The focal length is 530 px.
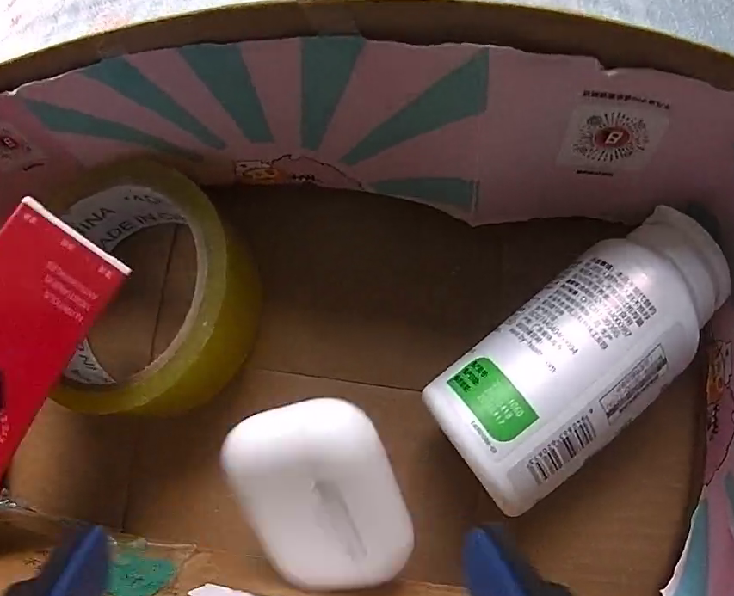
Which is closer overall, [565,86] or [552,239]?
[565,86]

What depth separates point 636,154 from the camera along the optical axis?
14.1cm

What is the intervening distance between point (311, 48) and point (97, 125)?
8.8 centimetres

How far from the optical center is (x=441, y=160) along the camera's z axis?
0.163m

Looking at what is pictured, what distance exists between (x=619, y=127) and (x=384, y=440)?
0.129m

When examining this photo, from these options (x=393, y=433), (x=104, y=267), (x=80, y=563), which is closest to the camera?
(x=80, y=563)

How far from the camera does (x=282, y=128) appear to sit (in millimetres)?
166

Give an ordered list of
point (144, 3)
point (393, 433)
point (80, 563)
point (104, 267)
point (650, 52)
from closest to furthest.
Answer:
point (80, 563), point (650, 52), point (104, 267), point (393, 433), point (144, 3)

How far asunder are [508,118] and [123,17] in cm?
25.4

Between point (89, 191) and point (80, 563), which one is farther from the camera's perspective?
point (89, 191)

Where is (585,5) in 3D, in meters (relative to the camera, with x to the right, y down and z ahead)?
(0.113, -0.150, 0.219)

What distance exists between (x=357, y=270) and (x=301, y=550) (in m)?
0.102

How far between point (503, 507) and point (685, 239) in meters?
0.100

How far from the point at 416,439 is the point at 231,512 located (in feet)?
0.245

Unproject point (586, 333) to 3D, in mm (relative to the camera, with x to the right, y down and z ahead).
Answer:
(60, 7, 136)

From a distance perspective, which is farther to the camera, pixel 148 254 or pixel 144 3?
pixel 144 3

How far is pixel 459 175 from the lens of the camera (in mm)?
168

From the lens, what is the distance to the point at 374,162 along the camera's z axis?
6.85 inches

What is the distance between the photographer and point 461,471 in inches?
6.84

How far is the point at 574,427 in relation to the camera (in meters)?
0.131

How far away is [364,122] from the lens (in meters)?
0.155

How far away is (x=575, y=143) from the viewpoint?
14.3 cm

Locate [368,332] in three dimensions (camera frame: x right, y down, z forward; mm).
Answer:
(1, 12, 190)
